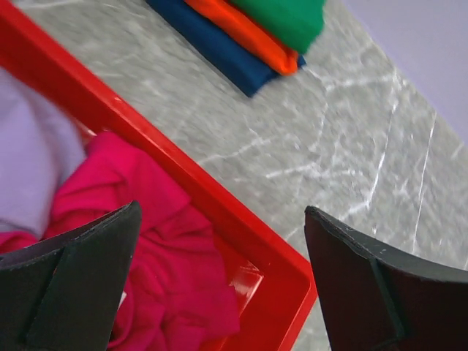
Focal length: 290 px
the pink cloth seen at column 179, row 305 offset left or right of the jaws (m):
0.046 left
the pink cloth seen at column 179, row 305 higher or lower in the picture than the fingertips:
lower
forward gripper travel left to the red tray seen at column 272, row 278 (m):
0.036
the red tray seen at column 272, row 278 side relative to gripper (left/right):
right
